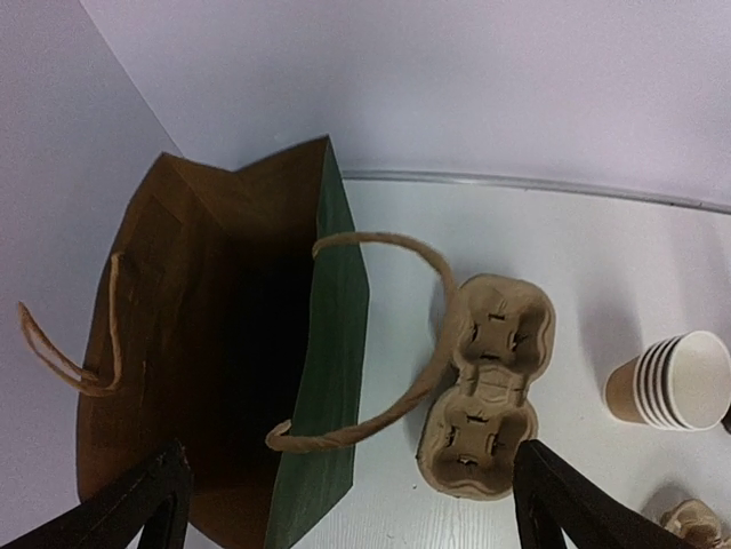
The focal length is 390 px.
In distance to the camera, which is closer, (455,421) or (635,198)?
(455,421)

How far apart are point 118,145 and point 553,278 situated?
0.546 meters

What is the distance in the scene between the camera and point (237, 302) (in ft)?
1.111

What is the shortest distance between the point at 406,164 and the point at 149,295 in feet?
1.269

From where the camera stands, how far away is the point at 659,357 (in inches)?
10.27

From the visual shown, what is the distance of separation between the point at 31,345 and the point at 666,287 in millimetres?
730

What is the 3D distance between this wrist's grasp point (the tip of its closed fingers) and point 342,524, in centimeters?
33.8

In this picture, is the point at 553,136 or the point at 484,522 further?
the point at 553,136

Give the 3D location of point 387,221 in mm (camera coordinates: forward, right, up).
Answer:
(485, 42, 59)

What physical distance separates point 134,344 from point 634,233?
1.893 feet

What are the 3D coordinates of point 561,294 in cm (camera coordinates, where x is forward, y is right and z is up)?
(42.2, 24.9, -3.2)

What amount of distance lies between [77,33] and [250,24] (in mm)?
192

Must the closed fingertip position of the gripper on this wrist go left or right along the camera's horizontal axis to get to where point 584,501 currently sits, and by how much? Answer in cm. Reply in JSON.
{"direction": "right", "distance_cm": 4.7}

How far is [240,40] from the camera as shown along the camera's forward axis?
34.3 centimetres

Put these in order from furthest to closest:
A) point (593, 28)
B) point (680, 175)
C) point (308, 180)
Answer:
point (680, 175)
point (593, 28)
point (308, 180)

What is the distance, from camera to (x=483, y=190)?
48.8cm

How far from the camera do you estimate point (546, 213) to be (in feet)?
1.528

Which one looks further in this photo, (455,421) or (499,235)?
(499,235)

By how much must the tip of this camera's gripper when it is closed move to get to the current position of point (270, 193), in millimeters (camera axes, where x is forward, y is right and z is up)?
(151, -54, 101)

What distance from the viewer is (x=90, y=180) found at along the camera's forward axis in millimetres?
346

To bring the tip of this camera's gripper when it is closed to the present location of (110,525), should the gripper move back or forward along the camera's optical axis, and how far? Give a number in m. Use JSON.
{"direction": "back", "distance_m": 0.040}

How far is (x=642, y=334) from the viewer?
1.269 feet

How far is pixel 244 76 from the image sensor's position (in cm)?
38.8

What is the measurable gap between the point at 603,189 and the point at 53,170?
2.244 feet

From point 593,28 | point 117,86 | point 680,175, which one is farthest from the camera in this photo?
point 680,175

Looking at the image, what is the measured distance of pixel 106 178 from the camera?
37.3 centimetres

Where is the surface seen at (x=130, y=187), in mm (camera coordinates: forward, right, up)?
(416, -275, 99)
